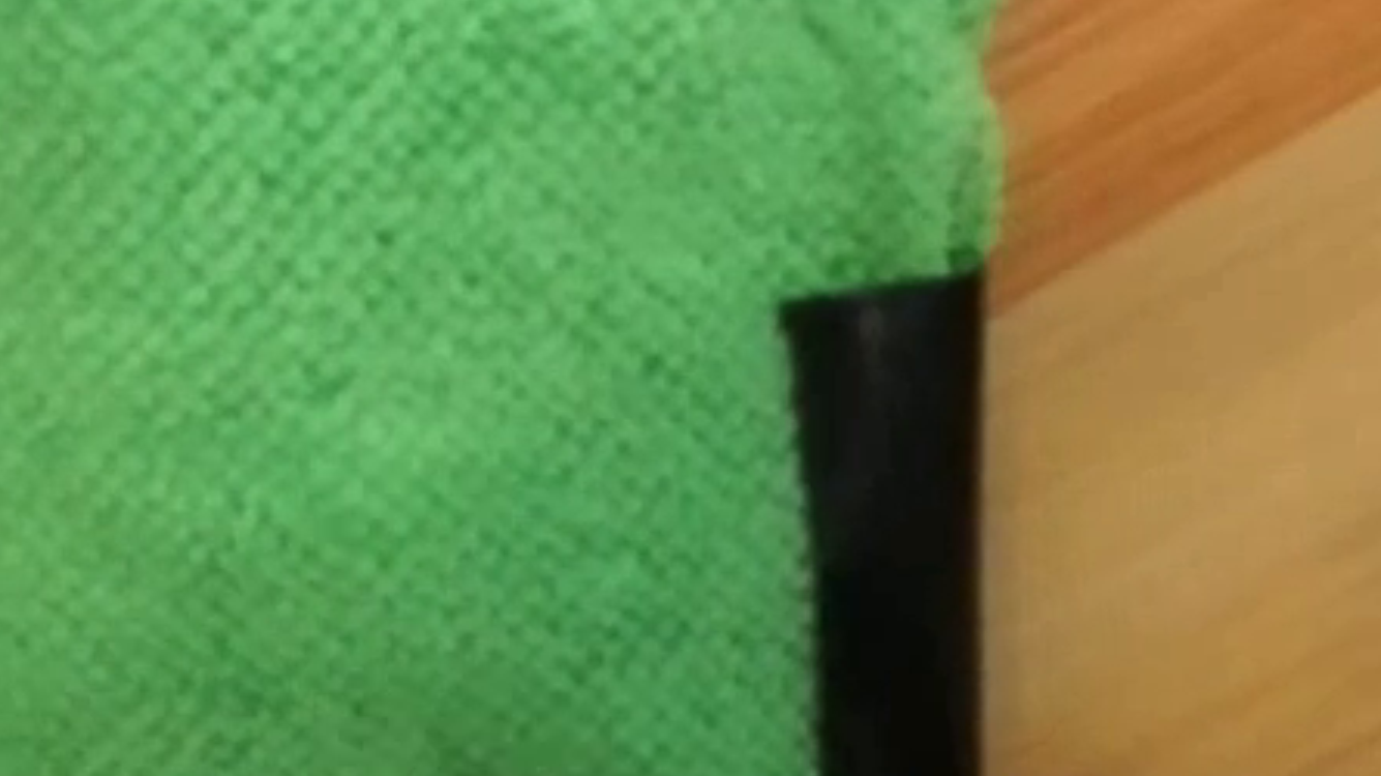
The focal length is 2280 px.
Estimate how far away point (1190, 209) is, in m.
0.17
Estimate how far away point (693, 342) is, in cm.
15.9
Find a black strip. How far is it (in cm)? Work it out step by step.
Location: (876, 339)
Opposite edges: (818, 606), (976, 599)
Apparent span = √((976 - 818)² + (606 - 599)²) = 158 px
True span ≈ 1.2 cm
Depth = focal length × true span / apparent span = 2280 × 1.2 / 158 = 17.3 cm
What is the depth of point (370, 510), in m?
0.16
